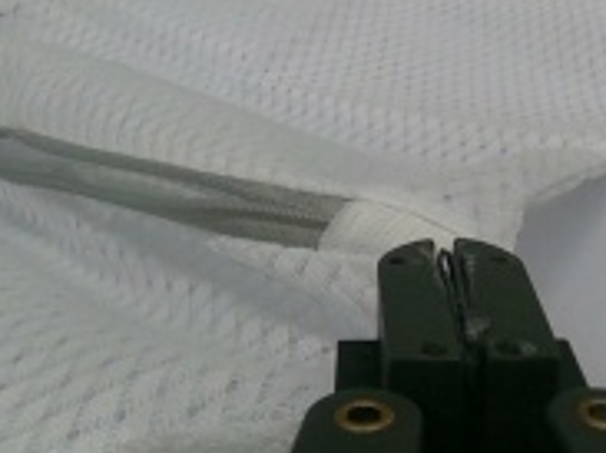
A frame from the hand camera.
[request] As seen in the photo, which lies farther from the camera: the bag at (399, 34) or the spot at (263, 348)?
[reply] The bag at (399, 34) is the more distant one.
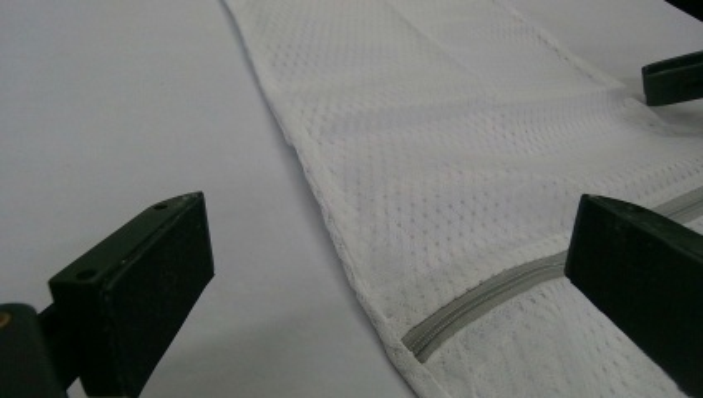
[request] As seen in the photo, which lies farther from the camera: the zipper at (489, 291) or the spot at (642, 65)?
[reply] The spot at (642, 65) is the more distant one.
